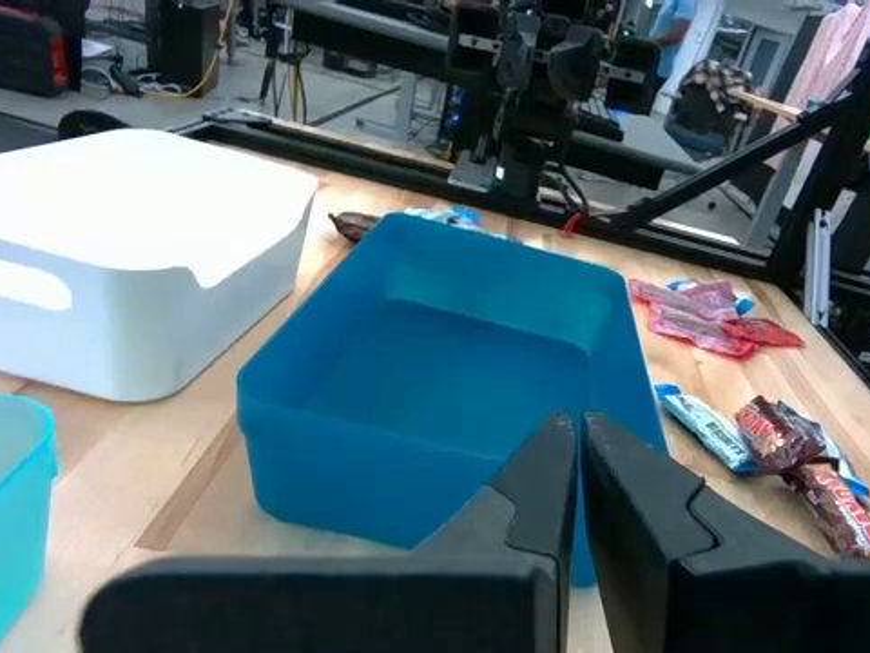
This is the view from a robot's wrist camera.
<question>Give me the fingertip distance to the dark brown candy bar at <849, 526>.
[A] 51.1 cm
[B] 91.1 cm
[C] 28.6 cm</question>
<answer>[C] 28.6 cm</answer>
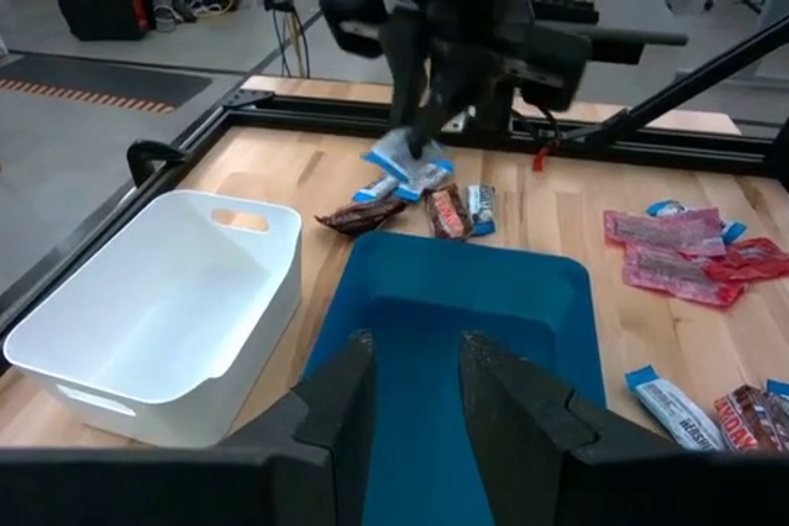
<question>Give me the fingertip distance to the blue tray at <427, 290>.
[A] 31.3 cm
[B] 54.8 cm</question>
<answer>[A] 31.3 cm</answer>
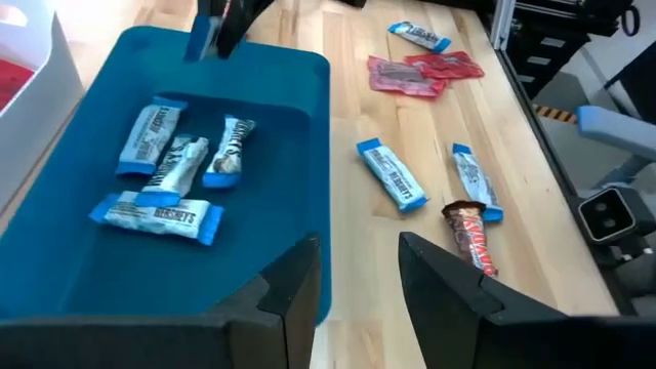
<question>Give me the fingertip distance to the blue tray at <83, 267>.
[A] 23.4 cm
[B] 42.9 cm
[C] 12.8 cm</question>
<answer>[A] 23.4 cm</answer>
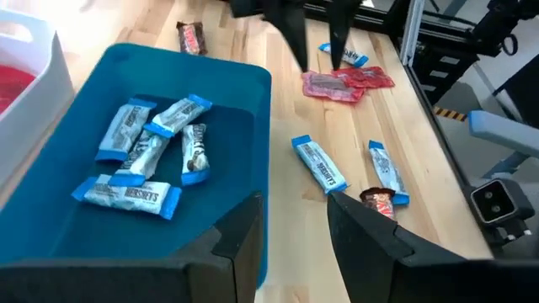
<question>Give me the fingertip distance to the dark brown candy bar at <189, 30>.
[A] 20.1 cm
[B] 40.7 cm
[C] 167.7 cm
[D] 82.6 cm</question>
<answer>[B] 40.7 cm</answer>
